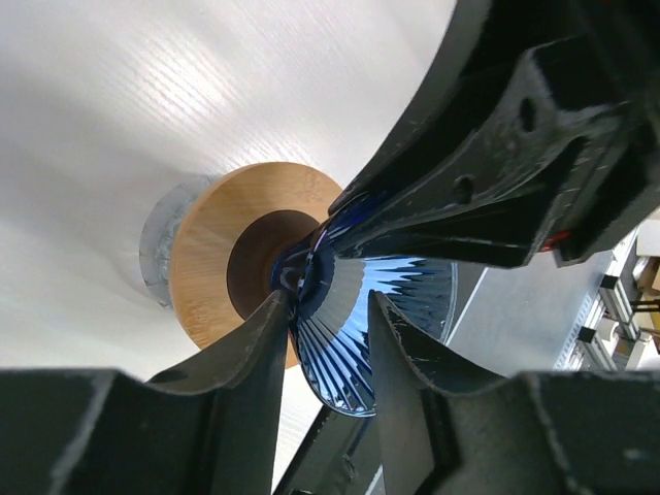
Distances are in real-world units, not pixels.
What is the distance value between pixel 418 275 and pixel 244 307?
0.10 m

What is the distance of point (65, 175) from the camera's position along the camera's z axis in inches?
9.64

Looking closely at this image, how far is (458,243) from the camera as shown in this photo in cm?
15.5

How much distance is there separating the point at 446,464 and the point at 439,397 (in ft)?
0.05

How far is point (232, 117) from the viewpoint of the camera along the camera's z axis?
0.990 feet

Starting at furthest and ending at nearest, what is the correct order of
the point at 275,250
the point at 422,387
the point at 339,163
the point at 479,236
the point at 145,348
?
the point at 339,163 > the point at 145,348 > the point at 275,250 > the point at 479,236 > the point at 422,387

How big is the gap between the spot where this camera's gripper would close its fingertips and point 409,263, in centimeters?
6.4

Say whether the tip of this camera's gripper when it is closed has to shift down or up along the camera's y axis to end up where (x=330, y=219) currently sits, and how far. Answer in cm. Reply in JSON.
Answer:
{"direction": "up", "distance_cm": 3.1}

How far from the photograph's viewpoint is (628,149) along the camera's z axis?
112mm

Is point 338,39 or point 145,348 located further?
point 338,39

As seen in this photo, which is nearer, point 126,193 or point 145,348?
point 126,193

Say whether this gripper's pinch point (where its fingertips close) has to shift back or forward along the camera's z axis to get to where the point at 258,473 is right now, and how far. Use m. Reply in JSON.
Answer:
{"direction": "back", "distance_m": 0.061}

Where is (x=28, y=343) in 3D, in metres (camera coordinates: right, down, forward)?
(-0.190, 0.058, 0.248)

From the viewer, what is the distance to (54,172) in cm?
24.2

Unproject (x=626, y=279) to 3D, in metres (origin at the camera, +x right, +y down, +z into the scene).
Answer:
(0.795, 0.079, 1.083)

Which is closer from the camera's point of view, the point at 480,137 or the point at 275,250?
the point at 480,137

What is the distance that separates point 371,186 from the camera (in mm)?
159

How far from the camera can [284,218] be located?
0.23 meters

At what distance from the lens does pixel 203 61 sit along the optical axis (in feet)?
0.93

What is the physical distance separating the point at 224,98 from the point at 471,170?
23.0 centimetres

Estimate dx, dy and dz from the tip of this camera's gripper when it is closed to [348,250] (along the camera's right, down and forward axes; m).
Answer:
(0.008, -0.018, 0.021)

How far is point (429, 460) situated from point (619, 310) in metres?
1.23

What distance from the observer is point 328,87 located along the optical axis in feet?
1.14

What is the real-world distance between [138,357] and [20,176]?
0.459 feet

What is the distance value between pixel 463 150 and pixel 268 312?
0.08 m

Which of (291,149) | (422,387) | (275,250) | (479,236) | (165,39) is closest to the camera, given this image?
(422,387)

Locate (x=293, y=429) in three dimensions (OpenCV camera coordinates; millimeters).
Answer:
(-39, 175, 393)
